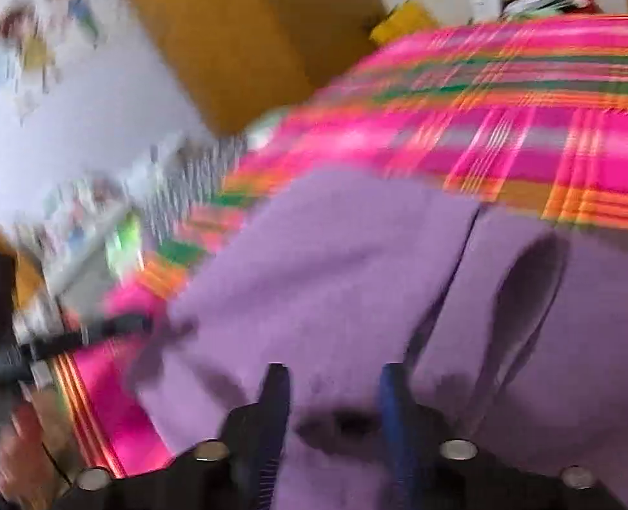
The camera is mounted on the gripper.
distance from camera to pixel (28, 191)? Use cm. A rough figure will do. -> ~136 centimetres
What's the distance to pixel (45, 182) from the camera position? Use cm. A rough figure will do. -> ~140 centimetres
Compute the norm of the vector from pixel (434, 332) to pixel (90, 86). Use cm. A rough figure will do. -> ~185 centimetres
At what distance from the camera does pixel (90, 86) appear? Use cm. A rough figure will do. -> ~146 centimetres
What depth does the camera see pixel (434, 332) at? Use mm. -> ~151 millimetres
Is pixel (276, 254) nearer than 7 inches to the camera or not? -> no
